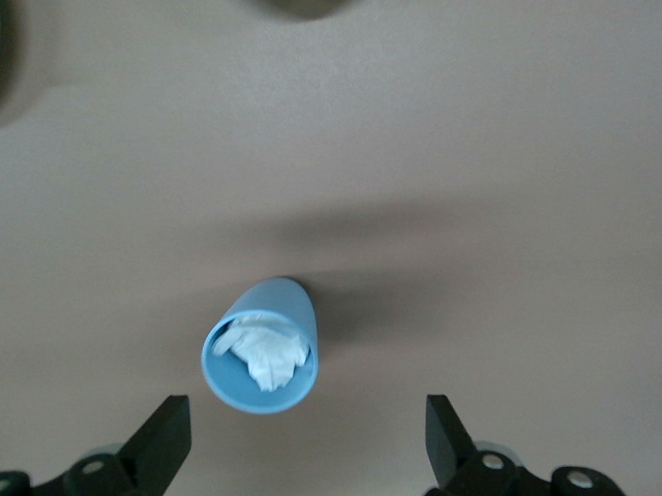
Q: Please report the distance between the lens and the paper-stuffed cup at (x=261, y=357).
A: The camera is 0.305 m from the paper-stuffed cup at (x=261, y=357).
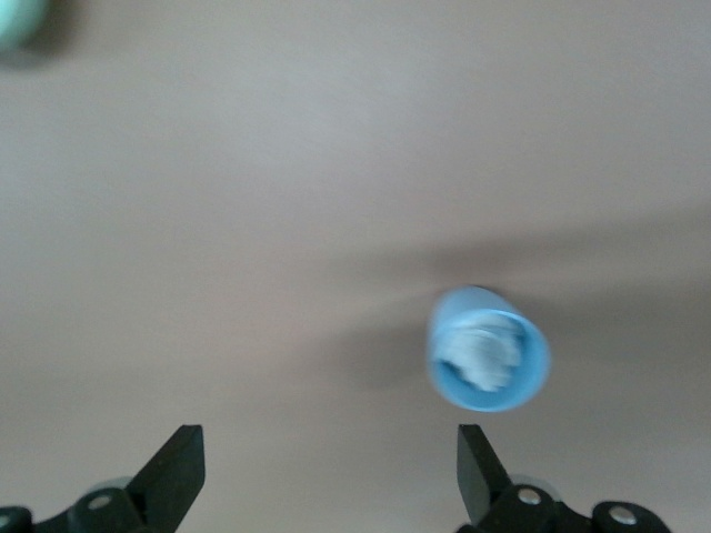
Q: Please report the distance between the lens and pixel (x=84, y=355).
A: The camera is 0.448 m from pixel (x=84, y=355).
